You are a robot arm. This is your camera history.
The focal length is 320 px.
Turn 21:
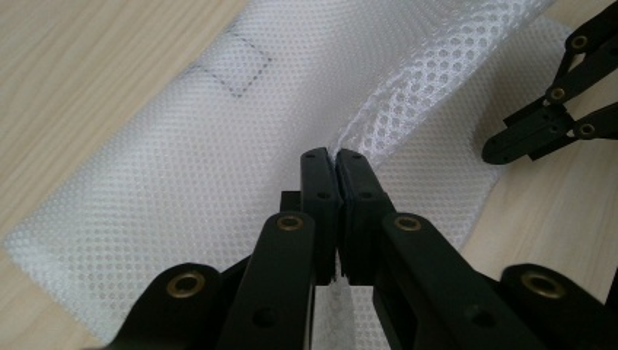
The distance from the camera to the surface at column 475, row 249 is 6.9 inches.
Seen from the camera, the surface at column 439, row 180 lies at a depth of 7.2 inches.
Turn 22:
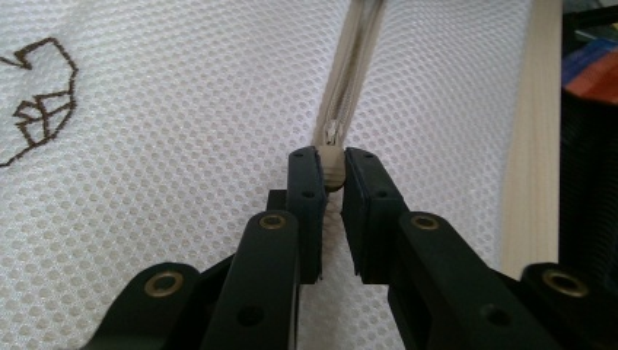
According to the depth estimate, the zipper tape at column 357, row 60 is 5.8 inches from the camera.
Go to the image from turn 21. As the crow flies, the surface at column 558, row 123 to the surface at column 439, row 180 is 2.4 inches.
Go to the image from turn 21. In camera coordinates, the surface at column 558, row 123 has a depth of 5.8 inches.
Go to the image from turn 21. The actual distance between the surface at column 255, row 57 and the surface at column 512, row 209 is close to 7.1 inches.
